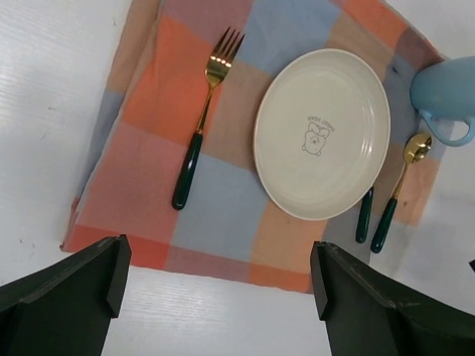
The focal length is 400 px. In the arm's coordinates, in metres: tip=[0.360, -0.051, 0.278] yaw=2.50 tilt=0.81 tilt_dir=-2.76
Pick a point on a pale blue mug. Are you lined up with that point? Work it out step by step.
Pale blue mug: at (469, 90)
Spot straight below the gripper: (100, 172)
Gap right in the image ≈ 0.395 m
Gap up in the image ≈ 0.083 m
Image right, in the arm's axes = (cos(yaw), sin(yaw)) = (cos(2.50), sin(2.50)) = (-0.801, 0.598)
Image up, in the arm's axes = (-sin(yaw), cos(yaw)) = (-0.598, -0.801)
Move = gap right × image right + gap up × image up = 0.395 × (-0.801, 0.598) + 0.083 × (-0.598, -0.801) = (-0.366, 0.170) m
Target = tip + move = (0.360, -0.051) + (-0.366, 0.170) = (-0.006, 0.119) m
Distance to move = √((-0.366)² + 0.170²) = 0.404 m
Lined up (within 0.02 m)? 0.404 ≥ 0.02, so no
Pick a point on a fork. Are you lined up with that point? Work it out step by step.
Fork: at (218, 64)
Spot straight below the gripper: (100, 172)
Gap right in the image ≈ 0.121 m
Gap up in the image ≈ 0.102 m
Image right, in the arm's axes = (cos(yaw), sin(yaw)) = (cos(2.50), sin(2.50)) = (-0.801, 0.598)
Image up, in the arm's axes = (-sin(yaw), cos(yaw)) = (-0.598, -0.801)
Move = gap right × image right + gap up × image up = 0.121 × (-0.801, 0.598) + 0.102 × (-0.598, -0.801) = (-0.158, -0.009) m
Target = tip + move = (0.360, -0.051) + (-0.158, -0.009) = (0.202, -0.060) m
Distance to move = √((-0.158)² + (-0.009)²) = 0.158 m
Lined up (within 0.02 m)? 0.158 ≥ 0.02, so no
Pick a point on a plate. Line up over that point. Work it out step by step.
Plate: at (321, 133)
Spot straight below the gripper: (100, 172)
Gap right in the image ≈ 0.262 m
Gap up in the image ≈ 0.032 m
Image right, in the arm's axes = (cos(yaw), sin(yaw)) = (cos(2.50), sin(2.50)) = (-0.801, 0.598)
Image up, in the arm's axes = (-sin(yaw), cos(yaw)) = (-0.598, -0.801)
Move = gap right × image right + gap up × image up = 0.262 × (-0.801, 0.598) + 0.032 × (-0.598, -0.801) = (-0.229, 0.131) m
Target = tip + move = (0.360, -0.051) + (-0.229, 0.131) = (0.131, 0.080) m
Distance to move = √((-0.229)² + 0.131²) = 0.264 m
Lined up before the move (within 0.02 m)? 0.264 ≥ 0.02, so no
